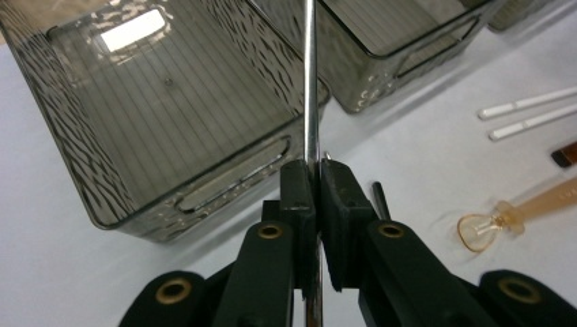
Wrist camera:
[request] Is the point at (287, 158) nearer the camera than the point at (184, 57), or is it the reverse? Use a full sentence.
[reply] Between the point at (184, 57) and the point at (287, 158), the nearer to the camera turns out to be the point at (287, 158).
[request] From the camera, how far is the point at (159, 156), in cm? Use a full sentence.
[reply] The photo places the point at (159, 156) at a depth of 24.7cm.
[request] distance from camera to the point at (486, 21), in cm? Use a full sentence.
[reply] The z-distance from the camera to the point at (486, 21) is 25.3cm.
[request] How much farther off is the point at (491, 121) than the point at (340, 271), in cm? Use a full sentence.
[reply] The point at (491, 121) sits deeper in the scene than the point at (340, 271), by 19.1cm.
[request] How far does the point at (478, 273) lie from the point of view of this shot, in cm? Use a full sentence.
[reply] The point at (478, 273) has a depth from the camera of 21.9cm.
[request] what's the real distance the point at (287, 158) to the point at (159, 156)
(in cm) Use a full sentence.
[reply] From the point at (287, 158) to the point at (159, 156) it is 10.8cm.
